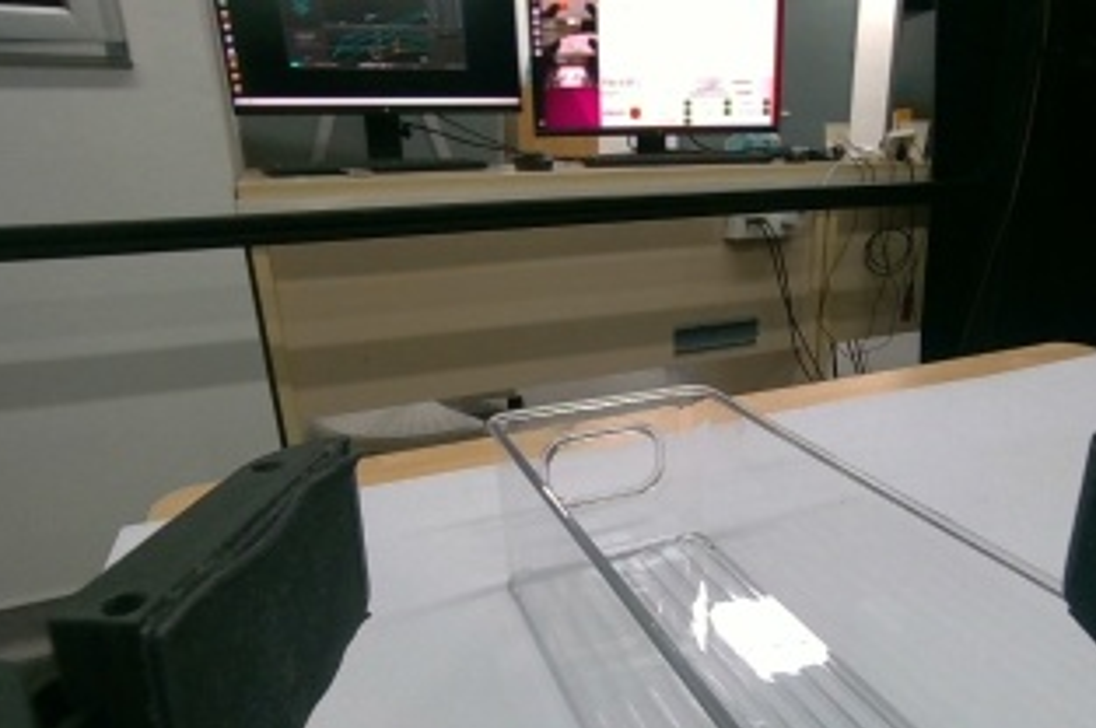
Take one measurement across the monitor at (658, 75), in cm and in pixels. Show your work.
Real size ≈ 62.2 cm
Edges: (533, 75), (779, 75)
Size in pixels = 779 - 533 = 246 px
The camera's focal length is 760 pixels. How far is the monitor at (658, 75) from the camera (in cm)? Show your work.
Distance from the camera = focal length · real size / size in pixels = 760 · 62.2 / 246 = 192.2 cm
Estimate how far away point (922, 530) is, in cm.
21.7
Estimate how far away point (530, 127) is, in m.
1.825
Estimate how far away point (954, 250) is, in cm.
154.7
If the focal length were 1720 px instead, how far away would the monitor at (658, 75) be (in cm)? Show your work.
Distance from the camera = focal length · real size / size in pixels = 1720 · 62.2 / 246 = 434.9 cm
